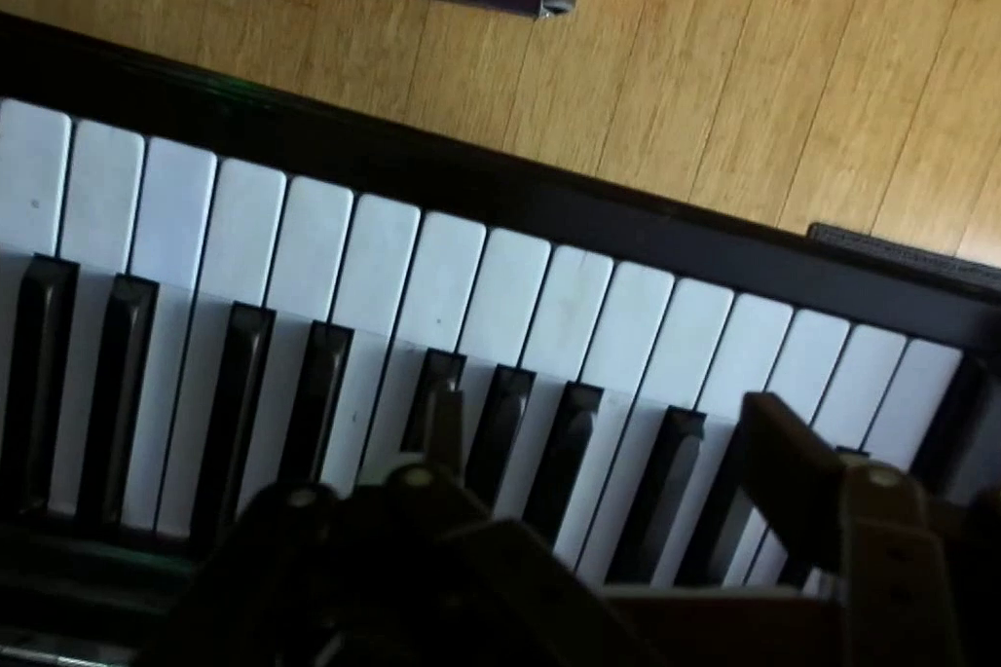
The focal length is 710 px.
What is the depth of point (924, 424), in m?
0.28
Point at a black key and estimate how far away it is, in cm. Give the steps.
Position in the image: (49, 283)
Edge pixels: (18, 512), (51, 258)
Size in pixels = sqrt((51 - 18)^2 + (512 - 258)^2) = 256 px
Real size ≈ 9.4 cm
Depth = focal length * real size / size in pixels = 710 * 9.4 / 256 = 26.1 cm
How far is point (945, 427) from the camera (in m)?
0.28
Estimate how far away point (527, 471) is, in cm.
27.7
